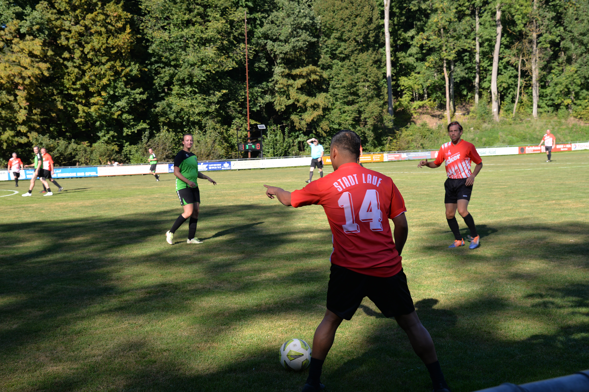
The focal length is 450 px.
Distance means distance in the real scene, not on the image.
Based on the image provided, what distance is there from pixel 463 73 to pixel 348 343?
59592 millimetres

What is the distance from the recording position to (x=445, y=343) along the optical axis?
14.1 ft

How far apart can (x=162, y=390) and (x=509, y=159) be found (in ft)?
127

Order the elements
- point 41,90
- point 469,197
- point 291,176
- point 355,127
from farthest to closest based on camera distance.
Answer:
point 355,127
point 41,90
point 291,176
point 469,197

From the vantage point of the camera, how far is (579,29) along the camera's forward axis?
53719 millimetres

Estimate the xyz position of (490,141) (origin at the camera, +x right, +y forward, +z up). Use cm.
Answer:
(2262, 5219, 633)

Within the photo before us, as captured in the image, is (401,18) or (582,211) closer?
(582,211)

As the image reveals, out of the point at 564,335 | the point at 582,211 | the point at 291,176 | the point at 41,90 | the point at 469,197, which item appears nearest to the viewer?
the point at 564,335

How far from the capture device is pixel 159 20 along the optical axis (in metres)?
46.7

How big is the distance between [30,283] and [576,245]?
887 cm

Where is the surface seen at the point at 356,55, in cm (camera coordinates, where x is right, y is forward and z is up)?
(720, 5234, 1634)

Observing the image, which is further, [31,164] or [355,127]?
[355,127]

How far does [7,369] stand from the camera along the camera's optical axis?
3.92 meters

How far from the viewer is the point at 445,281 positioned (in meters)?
6.25

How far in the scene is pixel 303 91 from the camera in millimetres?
50438

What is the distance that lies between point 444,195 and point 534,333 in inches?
461

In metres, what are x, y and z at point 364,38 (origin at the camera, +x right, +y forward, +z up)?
(8.23, 53.44, 18.66)

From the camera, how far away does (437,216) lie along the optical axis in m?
11.5

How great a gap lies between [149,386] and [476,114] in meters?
58.1

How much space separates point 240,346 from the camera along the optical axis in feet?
14.3

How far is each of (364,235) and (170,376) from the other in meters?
2.03

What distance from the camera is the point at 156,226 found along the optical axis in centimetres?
1145

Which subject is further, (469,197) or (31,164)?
(31,164)
